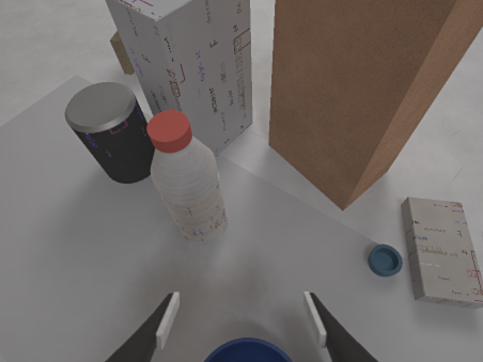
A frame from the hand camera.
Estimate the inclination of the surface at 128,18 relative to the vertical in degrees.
0

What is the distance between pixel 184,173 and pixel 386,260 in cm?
23.8

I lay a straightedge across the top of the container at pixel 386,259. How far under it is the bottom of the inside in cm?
1.1

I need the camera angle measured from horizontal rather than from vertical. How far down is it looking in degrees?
59

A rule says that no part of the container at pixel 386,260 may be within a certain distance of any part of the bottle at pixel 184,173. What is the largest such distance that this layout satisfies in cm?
15.8

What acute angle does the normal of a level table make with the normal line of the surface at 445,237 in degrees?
0

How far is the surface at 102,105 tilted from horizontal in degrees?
0

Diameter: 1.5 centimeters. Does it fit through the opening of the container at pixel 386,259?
Yes

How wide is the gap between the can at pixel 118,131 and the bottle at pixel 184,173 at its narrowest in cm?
7.1

